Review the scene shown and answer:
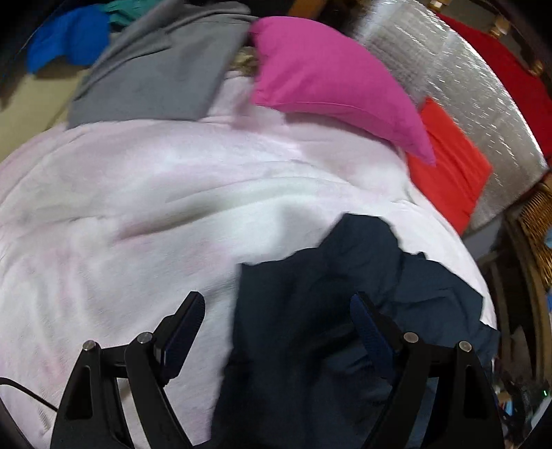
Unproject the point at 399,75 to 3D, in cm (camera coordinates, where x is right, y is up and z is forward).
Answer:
(45.8, 56.8, 55.1)

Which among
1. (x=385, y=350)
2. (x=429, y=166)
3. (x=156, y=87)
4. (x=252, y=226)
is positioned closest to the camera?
(x=385, y=350)

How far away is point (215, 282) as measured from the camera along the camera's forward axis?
0.541ft

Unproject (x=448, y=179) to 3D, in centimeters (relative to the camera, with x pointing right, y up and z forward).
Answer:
(59.0, 16.4, 53.9)

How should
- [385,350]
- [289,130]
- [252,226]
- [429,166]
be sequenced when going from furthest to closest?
1. [429,166]
2. [289,130]
3. [252,226]
4. [385,350]

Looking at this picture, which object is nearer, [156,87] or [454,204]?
[156,87]

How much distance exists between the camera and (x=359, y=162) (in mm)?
370

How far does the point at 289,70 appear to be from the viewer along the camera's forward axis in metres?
0.222

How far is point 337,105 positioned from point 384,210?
0.212m

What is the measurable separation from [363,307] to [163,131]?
0.316 m

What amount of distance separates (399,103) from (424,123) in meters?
0.446

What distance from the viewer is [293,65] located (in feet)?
0.723

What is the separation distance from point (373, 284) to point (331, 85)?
9.80 inches

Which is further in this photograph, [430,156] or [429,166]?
[429,166]

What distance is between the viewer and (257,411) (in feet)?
0.331

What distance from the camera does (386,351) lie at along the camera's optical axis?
6.3 centimetres

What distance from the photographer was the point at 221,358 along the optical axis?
134 millimetres

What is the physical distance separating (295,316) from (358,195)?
27.2 centimetres

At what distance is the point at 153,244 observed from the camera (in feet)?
0.529

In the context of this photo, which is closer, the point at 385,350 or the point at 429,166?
the point at 385,350

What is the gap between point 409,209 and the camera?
1.380 feet

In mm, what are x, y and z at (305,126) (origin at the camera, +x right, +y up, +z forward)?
(54, 179, 357)

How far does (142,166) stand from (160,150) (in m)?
0.038
